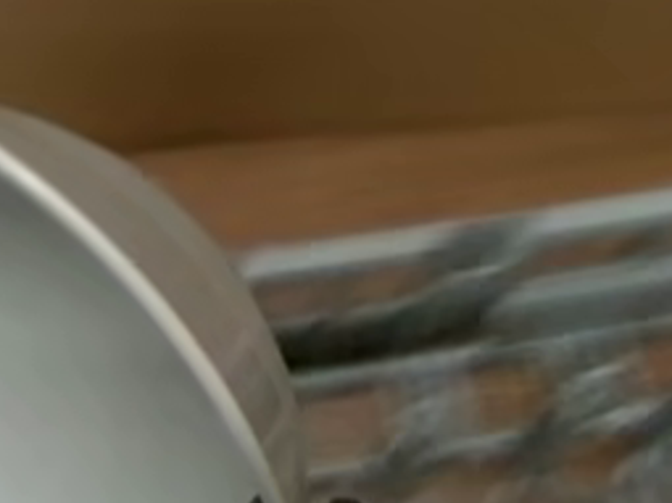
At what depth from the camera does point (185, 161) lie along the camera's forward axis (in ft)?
1.32

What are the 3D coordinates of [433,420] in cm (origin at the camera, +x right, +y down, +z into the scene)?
(3.7, 6.4, 32.9)

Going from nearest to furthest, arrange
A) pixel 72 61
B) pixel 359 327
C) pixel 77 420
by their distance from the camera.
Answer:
pixel 77 420
pixel 359 327
pixel 72 61

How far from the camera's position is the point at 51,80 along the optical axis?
1.192 ft

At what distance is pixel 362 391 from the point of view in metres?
0.33

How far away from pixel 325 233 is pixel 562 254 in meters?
0.12

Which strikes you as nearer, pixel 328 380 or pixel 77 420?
pixel 77 420

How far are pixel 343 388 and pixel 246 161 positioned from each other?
0.414ft

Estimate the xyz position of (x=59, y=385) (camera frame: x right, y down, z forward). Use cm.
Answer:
(-3.9, 1.9, 11.9)

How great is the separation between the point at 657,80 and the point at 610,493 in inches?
8.24

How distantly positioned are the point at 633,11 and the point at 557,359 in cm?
15.9

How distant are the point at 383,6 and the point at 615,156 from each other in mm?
136

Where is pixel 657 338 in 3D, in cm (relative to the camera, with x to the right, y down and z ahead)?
(12.9, 3.5, 34.8)

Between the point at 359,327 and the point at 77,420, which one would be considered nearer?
the point at 77,420

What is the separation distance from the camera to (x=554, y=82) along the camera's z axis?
16.29 inches

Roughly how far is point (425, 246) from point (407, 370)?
0.08 m

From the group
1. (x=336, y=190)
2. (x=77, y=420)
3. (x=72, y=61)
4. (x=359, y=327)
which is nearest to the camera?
(x=77, y=420)

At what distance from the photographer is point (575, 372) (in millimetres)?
341

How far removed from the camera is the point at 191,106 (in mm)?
388

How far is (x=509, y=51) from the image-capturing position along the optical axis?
1.281ft

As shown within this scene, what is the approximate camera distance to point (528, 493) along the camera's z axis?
319 millimetres

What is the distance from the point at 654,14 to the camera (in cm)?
38.1

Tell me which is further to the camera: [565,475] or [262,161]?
[262,161]
